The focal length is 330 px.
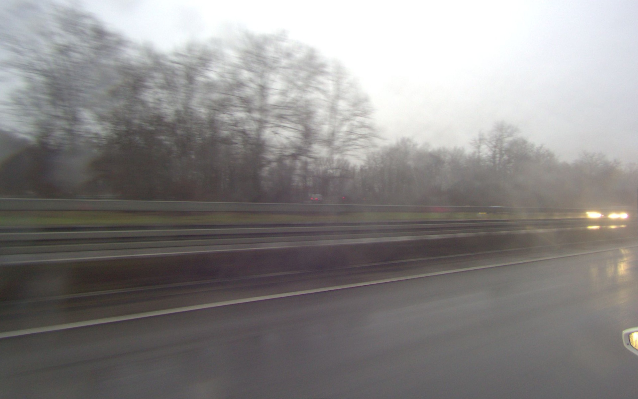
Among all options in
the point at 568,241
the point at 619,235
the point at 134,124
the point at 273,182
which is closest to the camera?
the point at 568,241

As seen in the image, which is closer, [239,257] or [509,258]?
[239,257]

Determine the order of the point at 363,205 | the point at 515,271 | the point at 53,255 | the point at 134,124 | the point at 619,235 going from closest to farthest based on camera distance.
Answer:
the point at 53,255
the point at 515,271
the point at 363,205
the point at 619,235
the point at 134,124

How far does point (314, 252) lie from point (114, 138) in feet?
77.5

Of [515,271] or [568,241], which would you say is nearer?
[515,271]

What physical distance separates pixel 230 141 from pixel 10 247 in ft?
88.4

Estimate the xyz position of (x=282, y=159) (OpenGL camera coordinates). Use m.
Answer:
(-3.22, 3.36, -26.85)

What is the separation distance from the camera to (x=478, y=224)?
10831mm

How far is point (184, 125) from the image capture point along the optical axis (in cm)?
3311

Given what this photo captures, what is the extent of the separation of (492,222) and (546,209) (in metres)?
4.83

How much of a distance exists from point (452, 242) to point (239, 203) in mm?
6345

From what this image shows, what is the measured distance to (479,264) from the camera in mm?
7891

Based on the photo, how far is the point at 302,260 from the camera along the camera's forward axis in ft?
21.8

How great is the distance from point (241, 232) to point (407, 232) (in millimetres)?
4740

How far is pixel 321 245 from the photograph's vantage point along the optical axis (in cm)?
680

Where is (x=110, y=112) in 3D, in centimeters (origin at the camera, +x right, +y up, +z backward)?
(-1592, 644, -2465)

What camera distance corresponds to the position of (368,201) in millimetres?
8808

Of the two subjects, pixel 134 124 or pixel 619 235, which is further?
pixel 134 124

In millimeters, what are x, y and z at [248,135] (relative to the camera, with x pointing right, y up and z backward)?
(-6489, 5670, -28910)

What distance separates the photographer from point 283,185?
4517 centimetres

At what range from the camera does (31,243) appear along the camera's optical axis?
203 inches

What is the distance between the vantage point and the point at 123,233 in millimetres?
5688

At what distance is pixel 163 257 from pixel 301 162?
73.0ft
